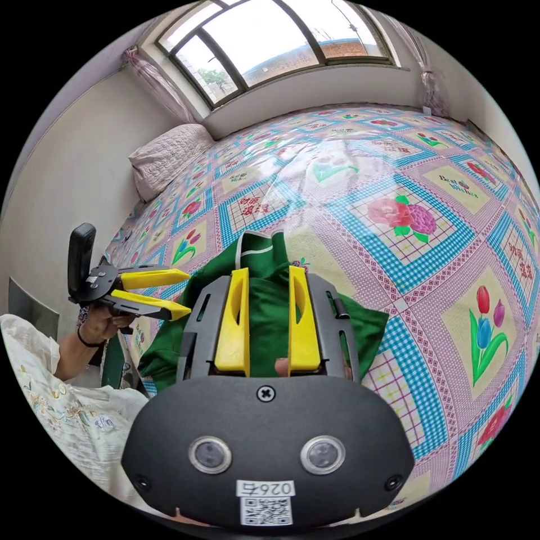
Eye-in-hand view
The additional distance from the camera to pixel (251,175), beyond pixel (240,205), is 8.3 centimetres.
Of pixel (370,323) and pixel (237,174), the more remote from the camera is pixel (237,174).
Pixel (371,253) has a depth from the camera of 22.4 centimetres.
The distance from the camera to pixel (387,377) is 13.9 centimetres.
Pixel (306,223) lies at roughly 31.0 centimetres from the camera.
